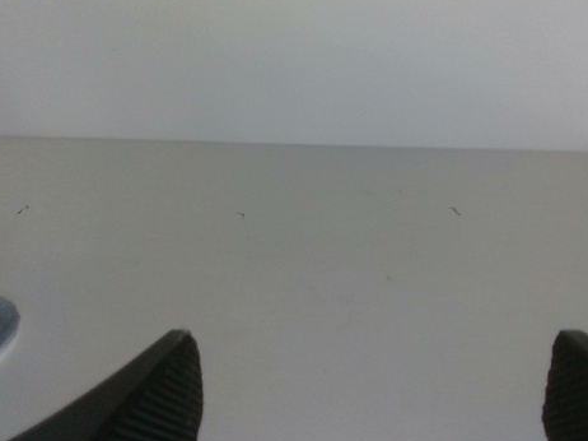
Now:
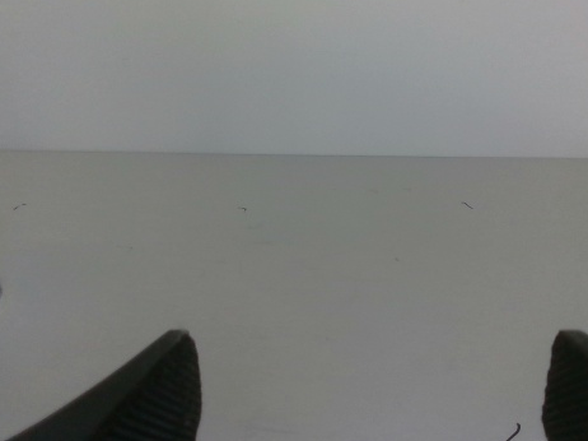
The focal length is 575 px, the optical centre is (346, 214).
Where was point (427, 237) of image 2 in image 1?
[417, 250]
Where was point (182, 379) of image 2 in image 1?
on the gripper
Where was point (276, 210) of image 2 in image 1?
[273, 217]
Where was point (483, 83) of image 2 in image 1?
[474, 80]
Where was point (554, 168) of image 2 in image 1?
[540, 165]
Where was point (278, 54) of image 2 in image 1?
[270, 50]
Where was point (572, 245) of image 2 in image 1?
[553, 259]
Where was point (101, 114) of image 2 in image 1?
[93, 106]
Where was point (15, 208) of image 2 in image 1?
[20, 215]
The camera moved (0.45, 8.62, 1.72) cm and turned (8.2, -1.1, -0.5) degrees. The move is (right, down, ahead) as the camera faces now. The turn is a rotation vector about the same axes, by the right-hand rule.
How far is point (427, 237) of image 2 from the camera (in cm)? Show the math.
Same point in image 1: (417, 250)
Lens distortion: small
Corrected for the turn = (417, 250) rotated by (-8.2, 1.1, 0.5) degrees = (429, 335)
Disparity in y = 335 - 237 = 98 px
Pixels from centre = 335 - 214 = 121 px
Depth = (focal length · move down - pixels from centre · move ahead) / disparity = (575 · 8.62 - 121 · 1.72) / 98 = (4956.5 - 208.12) / 98 = 4748.38 / 98 = 48.5 cm
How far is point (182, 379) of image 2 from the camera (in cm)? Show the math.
Same point in image 1: it moves with the camera, so can't triangulate
Estimated depth ≈ 10.4 cm
